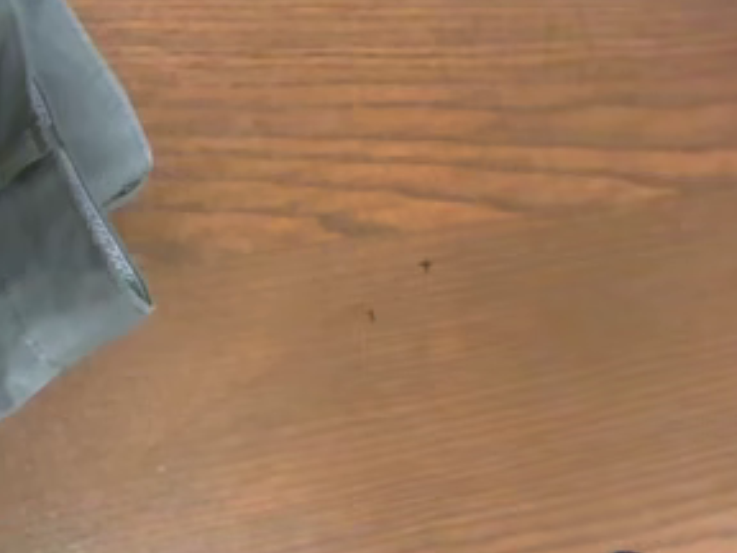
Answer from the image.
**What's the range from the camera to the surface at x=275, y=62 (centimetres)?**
38.8 centimetres, roughly.

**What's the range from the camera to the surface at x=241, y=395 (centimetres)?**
34.2 centimetres, roughly.

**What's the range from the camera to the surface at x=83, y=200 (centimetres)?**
24.5 centimetres, roughly.

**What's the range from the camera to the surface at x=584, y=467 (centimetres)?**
41.2 centimetres, roughly.

